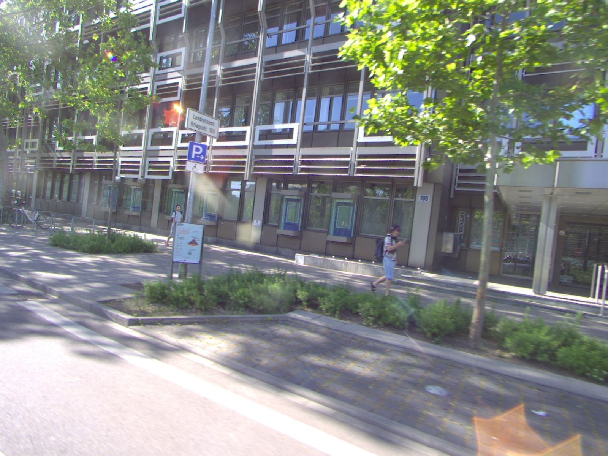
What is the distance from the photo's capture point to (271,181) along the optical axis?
1762 cm

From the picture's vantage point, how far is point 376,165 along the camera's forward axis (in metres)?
14.8

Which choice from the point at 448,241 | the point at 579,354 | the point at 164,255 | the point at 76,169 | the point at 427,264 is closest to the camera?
the point at 579,354

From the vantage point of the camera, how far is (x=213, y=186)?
19.6 m

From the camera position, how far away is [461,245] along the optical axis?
16072 millimetres

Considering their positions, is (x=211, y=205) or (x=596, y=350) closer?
(x=596, y=350)

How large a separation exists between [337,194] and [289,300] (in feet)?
29.3

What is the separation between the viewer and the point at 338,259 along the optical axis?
591 inches

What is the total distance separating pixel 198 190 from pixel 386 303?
51.3 ft

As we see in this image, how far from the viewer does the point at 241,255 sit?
15002 millimetres

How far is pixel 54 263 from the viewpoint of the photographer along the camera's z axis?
862 cm

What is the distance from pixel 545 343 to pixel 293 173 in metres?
11.5

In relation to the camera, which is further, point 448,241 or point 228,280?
point 448,241

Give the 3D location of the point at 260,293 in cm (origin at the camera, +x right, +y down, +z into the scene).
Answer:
(-82, 116, 688)

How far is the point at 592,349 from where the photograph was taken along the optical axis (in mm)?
5315

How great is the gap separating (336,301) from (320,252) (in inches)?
355

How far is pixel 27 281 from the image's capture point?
267 inches

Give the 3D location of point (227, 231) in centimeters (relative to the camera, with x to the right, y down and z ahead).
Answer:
(-381, 15, 1852)

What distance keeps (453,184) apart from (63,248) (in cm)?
1405

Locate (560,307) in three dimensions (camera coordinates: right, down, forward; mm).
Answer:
(6400, 1923, 9543)

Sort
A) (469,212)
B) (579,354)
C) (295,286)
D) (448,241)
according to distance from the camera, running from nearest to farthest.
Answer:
(579,354) → (295,286) → (448,241) → (469,212)

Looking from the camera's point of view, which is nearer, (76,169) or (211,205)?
(211,205)

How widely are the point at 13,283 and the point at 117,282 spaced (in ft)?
5.79
